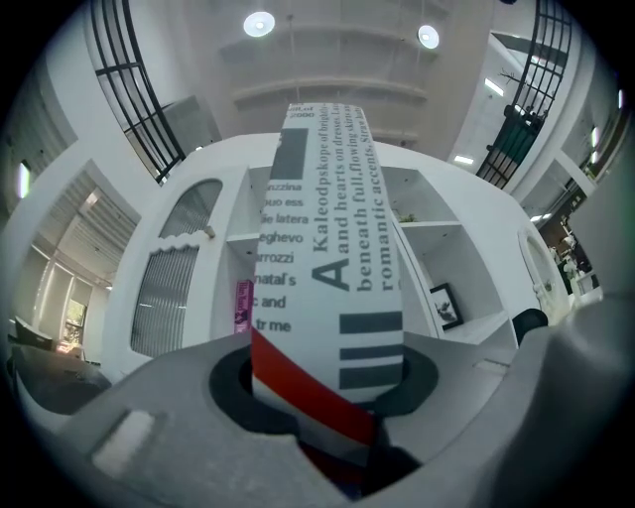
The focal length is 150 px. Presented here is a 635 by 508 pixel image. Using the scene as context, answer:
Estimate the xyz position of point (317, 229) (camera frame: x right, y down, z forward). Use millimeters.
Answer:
(-1, -10, 68)

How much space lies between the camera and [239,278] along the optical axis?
13.83 inches

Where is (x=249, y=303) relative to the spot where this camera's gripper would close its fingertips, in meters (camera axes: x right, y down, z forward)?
(-0.170, 0.068, 0.210)

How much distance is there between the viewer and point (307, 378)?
5.1 centimetres

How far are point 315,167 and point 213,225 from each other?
1.102 feet

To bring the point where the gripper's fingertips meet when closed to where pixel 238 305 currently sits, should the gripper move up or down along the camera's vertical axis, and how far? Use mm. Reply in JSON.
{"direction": "down", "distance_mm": 71}

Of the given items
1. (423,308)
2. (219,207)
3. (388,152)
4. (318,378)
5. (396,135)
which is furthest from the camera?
(396,135)

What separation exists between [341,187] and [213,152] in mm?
2158

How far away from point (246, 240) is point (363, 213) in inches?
12.07

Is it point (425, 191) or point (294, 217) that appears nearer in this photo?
point (294, 217)

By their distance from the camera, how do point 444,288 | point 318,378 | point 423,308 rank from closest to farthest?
point 318,378, point 423,308, point 444,288

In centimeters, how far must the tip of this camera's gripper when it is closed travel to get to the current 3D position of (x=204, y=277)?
26.2

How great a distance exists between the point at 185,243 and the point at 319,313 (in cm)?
38.4

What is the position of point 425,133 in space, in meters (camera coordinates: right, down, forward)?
(3.024, -3.364, 3.069)

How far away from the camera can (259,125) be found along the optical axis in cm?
265.6

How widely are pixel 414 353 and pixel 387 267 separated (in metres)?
0.05

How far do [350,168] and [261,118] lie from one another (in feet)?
13.13

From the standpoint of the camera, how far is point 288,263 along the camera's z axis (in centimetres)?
6.4

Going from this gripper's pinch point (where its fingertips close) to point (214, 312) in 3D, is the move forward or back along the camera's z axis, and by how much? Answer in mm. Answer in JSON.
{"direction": "forward", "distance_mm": 115}

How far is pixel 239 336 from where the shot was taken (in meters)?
0.08

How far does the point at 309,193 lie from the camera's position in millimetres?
73

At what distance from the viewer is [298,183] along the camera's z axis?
0.07 meters

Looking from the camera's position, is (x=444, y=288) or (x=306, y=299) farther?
(x=444, y=288)

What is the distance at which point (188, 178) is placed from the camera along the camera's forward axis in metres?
0.43

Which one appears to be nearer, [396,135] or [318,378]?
[318,378]

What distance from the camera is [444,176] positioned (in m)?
0.95

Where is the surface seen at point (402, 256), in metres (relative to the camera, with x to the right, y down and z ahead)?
(0.182, 0.012, 0.303)
